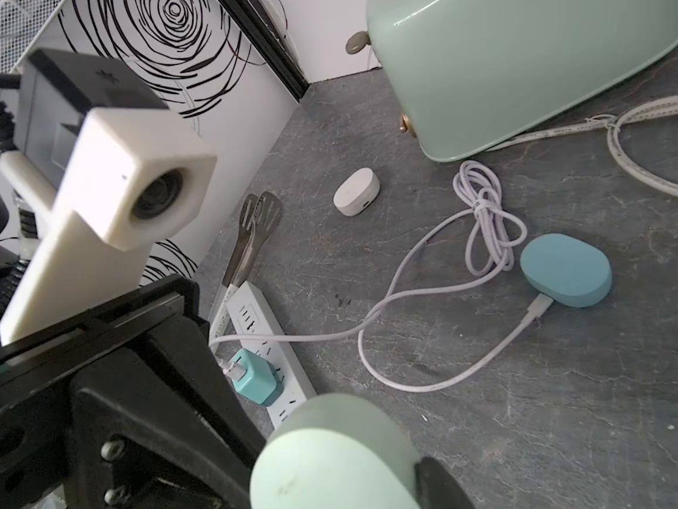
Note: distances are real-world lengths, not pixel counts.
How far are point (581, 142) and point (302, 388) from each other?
0.329 meters

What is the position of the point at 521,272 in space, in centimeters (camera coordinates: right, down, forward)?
(15.6, 1.5, 35.1)

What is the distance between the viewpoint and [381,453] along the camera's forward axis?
0.075 metres

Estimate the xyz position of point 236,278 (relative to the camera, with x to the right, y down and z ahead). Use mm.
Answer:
(-143, 31, 528)

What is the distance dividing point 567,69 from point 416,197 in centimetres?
18.2

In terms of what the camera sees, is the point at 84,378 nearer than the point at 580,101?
Yes

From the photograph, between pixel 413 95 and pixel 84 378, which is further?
pixel 413 95

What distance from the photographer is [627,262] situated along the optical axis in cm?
31.3

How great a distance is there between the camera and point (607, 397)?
27.7 centimetres

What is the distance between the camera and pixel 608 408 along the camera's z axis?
274 mm

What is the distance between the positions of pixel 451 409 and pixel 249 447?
0.241m

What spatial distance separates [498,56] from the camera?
36.0 cm

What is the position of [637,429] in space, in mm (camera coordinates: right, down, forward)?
(189, 105, 260)

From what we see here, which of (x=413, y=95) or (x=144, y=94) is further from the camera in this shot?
(x=413, y=95)

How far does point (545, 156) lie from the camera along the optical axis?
1.291ft

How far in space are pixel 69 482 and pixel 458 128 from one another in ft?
1.331

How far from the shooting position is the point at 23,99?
0.102m

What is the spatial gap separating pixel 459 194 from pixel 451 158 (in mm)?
40

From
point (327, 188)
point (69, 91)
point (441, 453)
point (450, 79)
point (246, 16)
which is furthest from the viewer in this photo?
point (246, 16)

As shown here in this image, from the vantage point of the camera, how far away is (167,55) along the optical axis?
67.3 centimetres

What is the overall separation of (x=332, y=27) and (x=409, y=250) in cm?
45.8

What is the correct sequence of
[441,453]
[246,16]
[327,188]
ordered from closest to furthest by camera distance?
[441,453]
[327,188]
[246,16]

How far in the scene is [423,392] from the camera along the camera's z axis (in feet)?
1.082
